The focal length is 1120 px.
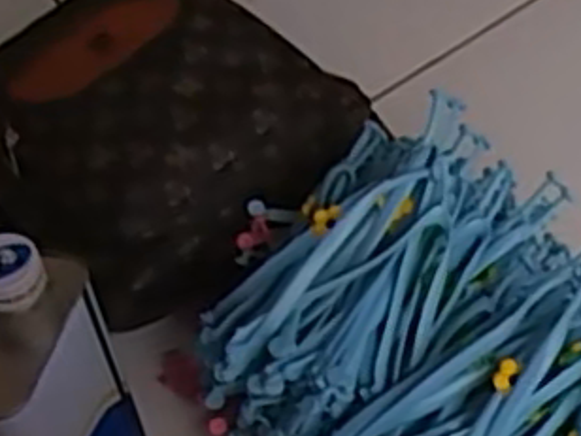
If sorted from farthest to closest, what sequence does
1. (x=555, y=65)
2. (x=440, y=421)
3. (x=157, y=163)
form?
1. (x=555, y=65)
2. (x=157, y=163)
3. (x=440, y=421)

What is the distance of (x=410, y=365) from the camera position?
27.03 inches

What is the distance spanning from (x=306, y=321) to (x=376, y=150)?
5.95 inches

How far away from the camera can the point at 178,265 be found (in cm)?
79.4

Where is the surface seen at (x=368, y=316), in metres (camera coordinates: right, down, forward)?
(0.048, 0.060, 0.687)

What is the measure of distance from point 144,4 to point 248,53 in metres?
0.088

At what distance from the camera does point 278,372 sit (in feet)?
2.225

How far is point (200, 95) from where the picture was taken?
2.652 ft

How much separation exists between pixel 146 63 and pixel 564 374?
1.218ft

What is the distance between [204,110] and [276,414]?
22.4 cm

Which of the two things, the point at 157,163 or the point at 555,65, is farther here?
the point at 555,65

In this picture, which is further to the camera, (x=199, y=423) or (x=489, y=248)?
(x=199, y=423)

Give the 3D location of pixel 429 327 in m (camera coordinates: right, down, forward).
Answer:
(0.086, 0.068, 0.692)

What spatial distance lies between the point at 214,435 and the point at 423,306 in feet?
0.574

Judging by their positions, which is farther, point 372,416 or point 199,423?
point 199,423

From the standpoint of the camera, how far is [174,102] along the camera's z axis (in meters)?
0.795

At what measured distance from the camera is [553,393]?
64.9 cm

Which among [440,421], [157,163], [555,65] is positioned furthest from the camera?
[555,65]

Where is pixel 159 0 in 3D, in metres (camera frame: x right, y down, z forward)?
(-0.098, -0.162, 0.840)

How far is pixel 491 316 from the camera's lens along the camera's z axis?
67.8cm

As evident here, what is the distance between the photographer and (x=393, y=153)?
0.779m

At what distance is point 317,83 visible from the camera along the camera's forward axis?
32.15 inches

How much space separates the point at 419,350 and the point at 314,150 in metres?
0.181
